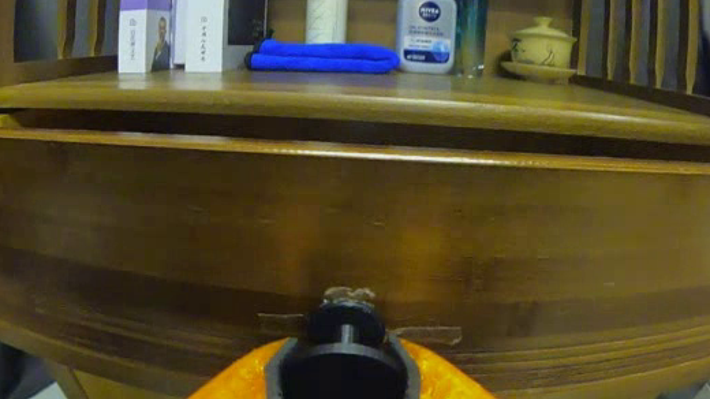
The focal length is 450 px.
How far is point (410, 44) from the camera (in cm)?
45.8
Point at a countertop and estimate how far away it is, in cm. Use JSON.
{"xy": [369, 99], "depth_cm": 23.6}
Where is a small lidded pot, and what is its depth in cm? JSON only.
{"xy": [542, 47], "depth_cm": 46.0}
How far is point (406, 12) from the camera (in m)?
0.450
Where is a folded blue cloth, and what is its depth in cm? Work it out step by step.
Position in the image: (324, 56)
Opposite edges: (250, 55), (398, 57)
Size in the image = sqrt((398 - 250)^2 + (57 - 55)^2) = 148 px
Real size: about 14.0 cm
Depth = focal length * real size / size in the image = 450 * 14.0 / 148 = 42.6 cm
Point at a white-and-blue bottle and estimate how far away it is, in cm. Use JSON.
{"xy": [426, 19], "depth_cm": 44.8}
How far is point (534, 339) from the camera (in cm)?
15.6
